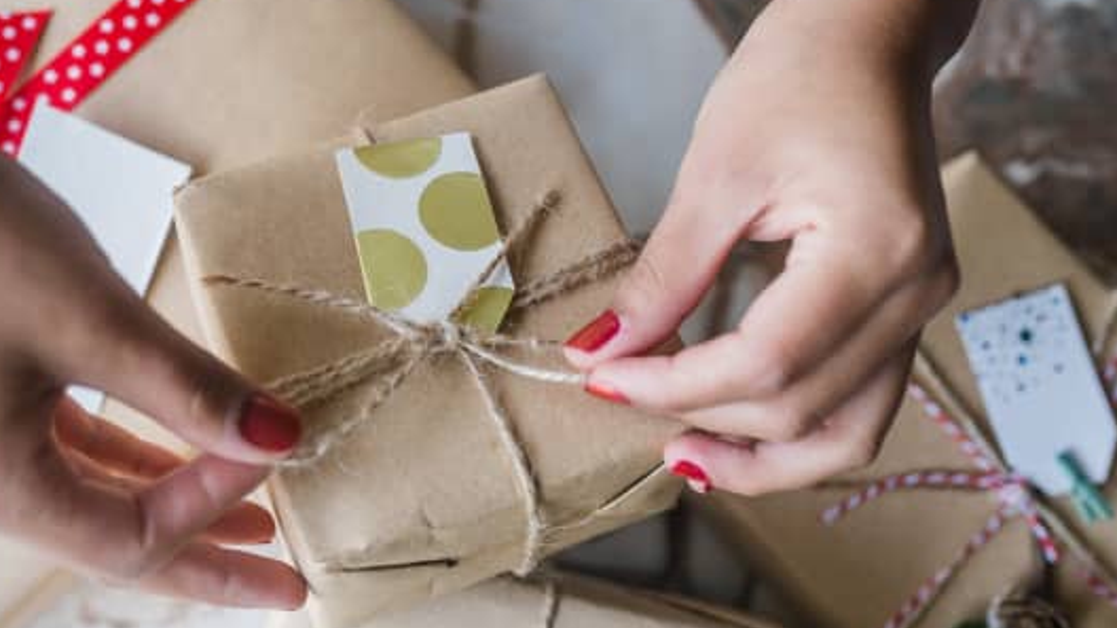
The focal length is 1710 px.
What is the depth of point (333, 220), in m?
0.54
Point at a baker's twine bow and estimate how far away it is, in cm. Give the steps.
Pixel: (436, 347)
Endpoints: (271, 385), (631, 263)
Span in the image = sqrt((631 - 271)**2 + (385 - 263)**2) = 380 px
Real span ~ 11.5 cm
Depth = focal length * real span / span in the image = 1710 * 11.5 / 380 = 51.8 cm
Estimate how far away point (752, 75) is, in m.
0.52
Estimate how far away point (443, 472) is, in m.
0.51
